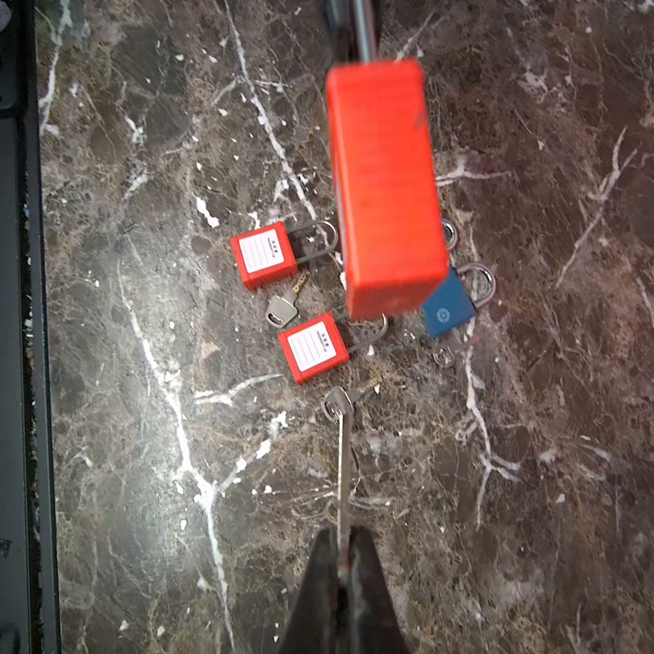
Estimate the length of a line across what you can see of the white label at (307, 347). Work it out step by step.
Physical size ≈ 3.0 cm
Endpoints: (293, 354), (329, 338)
Apparent size = √((329 - 293)² + (354 - 338)²) = 39 px
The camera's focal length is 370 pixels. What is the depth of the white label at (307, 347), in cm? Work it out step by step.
Distance from the camera = focal length × physical size / apparent size = 370 × 3.0 / 39 = 28.5 cm
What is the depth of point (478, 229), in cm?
32.6
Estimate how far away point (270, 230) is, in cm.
29.9
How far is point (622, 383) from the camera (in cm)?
30.6
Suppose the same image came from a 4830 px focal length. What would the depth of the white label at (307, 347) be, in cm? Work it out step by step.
Distance from the camera = focal length × physical size / apparent size = 4830 × 3.0 / 39 = 371.5 cm
